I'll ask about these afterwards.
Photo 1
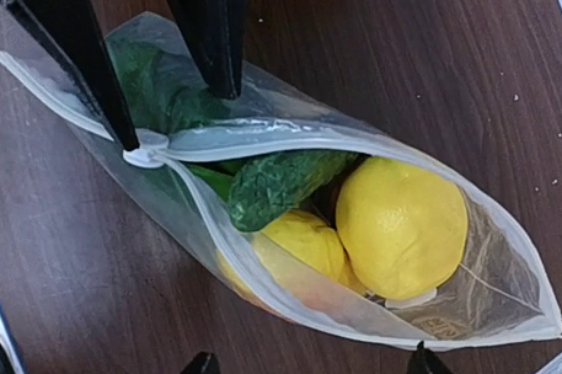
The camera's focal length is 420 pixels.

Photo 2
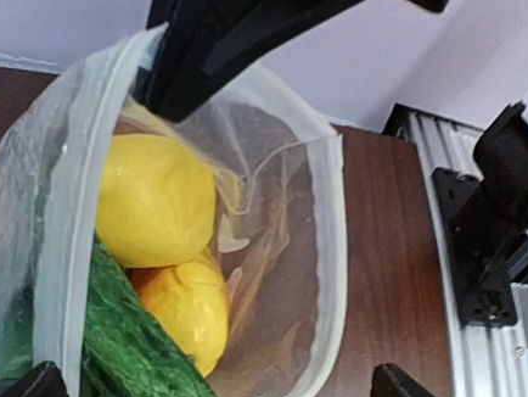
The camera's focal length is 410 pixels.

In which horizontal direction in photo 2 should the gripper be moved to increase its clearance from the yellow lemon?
right
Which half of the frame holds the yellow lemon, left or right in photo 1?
right
